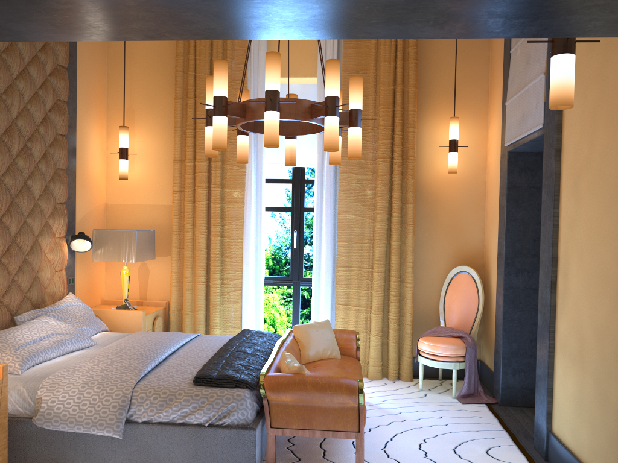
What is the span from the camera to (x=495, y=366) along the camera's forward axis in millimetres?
4699

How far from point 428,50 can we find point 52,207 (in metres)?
3.79

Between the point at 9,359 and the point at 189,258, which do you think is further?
the point at 189,258

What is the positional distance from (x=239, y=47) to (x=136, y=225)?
82.7 inches

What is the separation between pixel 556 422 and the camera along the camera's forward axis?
11.2 ft

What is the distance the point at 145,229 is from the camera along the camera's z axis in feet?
18.3

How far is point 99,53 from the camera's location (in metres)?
5.42

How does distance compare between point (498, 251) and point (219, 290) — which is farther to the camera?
point (219, 290)

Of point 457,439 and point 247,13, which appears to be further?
point 457,439

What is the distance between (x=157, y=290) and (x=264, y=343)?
6.43 feet

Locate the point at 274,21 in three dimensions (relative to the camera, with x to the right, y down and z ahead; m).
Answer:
(-0.10, -0.66, 1.60)

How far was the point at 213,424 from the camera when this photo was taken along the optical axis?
3.08 metres

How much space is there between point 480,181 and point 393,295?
143 centimetres

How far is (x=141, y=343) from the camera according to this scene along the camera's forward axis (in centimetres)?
390

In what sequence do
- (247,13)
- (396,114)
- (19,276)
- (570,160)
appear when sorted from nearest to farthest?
(247,13) → (570,160) → (19,276) → (396,114)

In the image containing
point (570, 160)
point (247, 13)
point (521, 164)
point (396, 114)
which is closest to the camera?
point (247, 13)

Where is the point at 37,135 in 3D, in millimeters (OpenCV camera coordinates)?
(-2148, -845, 4227)

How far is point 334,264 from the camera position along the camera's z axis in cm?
538

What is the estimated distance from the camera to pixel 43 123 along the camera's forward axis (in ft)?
14.2

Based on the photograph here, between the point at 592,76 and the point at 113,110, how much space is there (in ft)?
14.7

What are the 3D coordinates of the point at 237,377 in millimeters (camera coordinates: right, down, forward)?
(-427, 802, 3191)

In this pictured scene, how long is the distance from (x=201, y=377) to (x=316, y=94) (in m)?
3.48

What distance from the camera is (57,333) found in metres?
3.84
